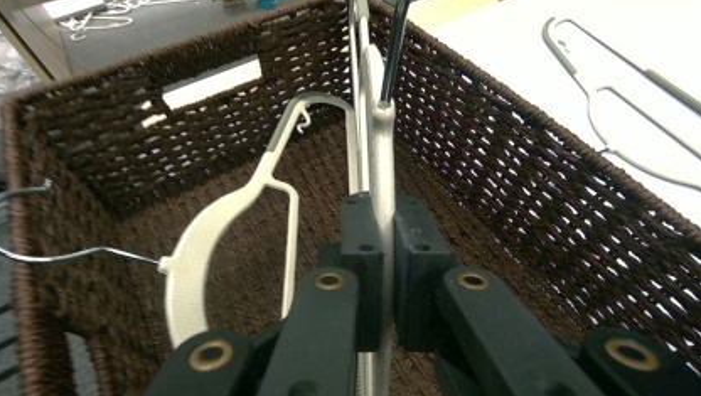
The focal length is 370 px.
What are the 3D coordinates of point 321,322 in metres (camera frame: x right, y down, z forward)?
(-0.005, 0.021, 0.061)

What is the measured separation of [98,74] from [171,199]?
118 mm

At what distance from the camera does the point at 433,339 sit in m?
0.080

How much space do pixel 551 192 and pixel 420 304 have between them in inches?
7.07

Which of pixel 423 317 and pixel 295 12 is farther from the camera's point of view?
pixel 295 12

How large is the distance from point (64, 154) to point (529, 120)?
12.10 inches

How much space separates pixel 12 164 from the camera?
0.200m

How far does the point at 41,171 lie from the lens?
221 millimetres

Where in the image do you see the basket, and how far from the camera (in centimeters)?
(506, 147), 23.7 centimeters

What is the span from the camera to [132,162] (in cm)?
28.4

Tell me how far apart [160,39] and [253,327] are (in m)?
1.839

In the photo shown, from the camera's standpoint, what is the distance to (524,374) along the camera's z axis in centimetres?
5.0

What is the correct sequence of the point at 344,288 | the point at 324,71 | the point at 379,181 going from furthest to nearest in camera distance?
1. the point at 324,71
2. the point at 379,181
3. the point at 344,288

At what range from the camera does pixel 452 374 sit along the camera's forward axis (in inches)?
2.69

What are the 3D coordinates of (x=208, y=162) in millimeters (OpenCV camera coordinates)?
(-125, -31, 321)

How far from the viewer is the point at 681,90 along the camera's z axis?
1.263 feet

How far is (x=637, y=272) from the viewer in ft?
0.638

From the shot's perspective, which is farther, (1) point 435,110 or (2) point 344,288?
(1) point 435,110
